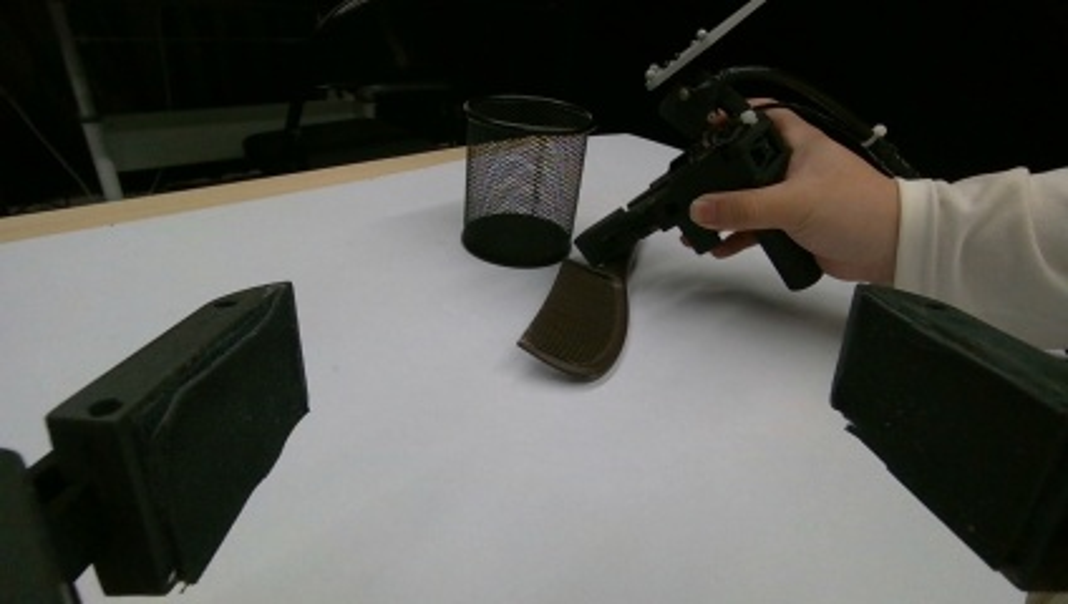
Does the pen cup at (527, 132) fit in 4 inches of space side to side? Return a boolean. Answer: true
